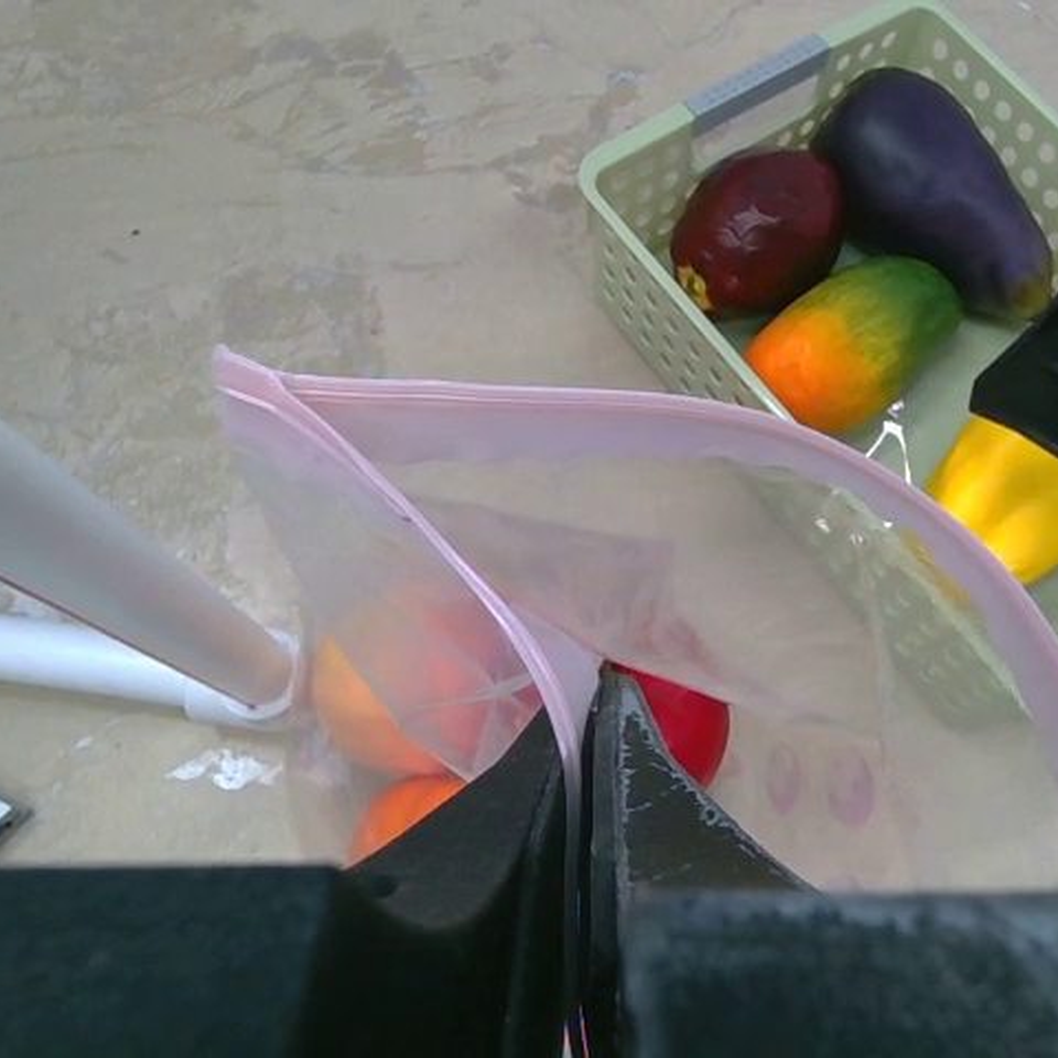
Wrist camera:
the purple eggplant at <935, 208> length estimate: 12.9 cm
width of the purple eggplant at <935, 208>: 6.9 cm
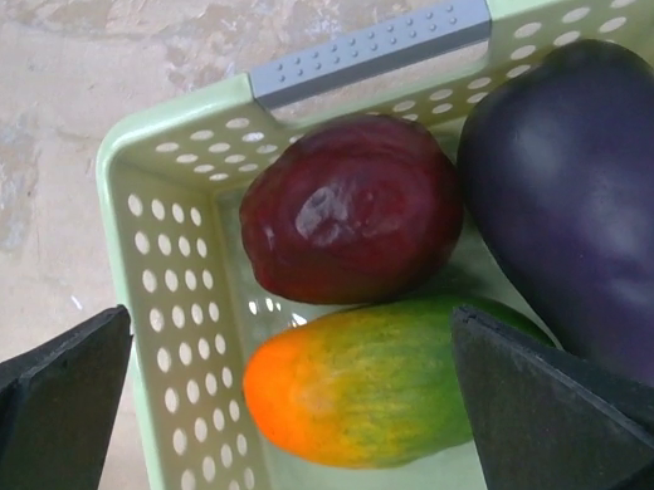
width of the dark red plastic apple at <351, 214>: 8.1 cm
